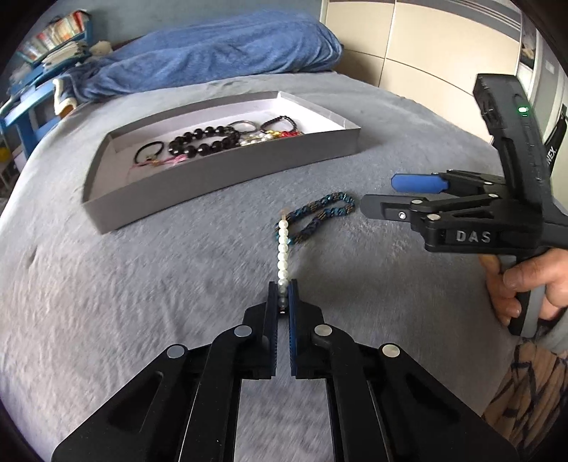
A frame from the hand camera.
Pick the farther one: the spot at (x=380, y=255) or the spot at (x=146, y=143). Farther: the spot at (x=146, y=143)
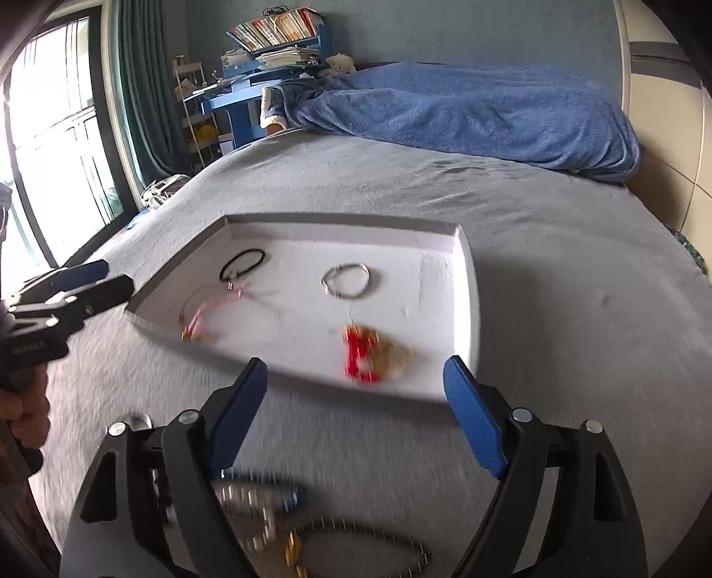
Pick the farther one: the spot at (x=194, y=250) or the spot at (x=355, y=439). Farther: the spot at (x=194, y=250)
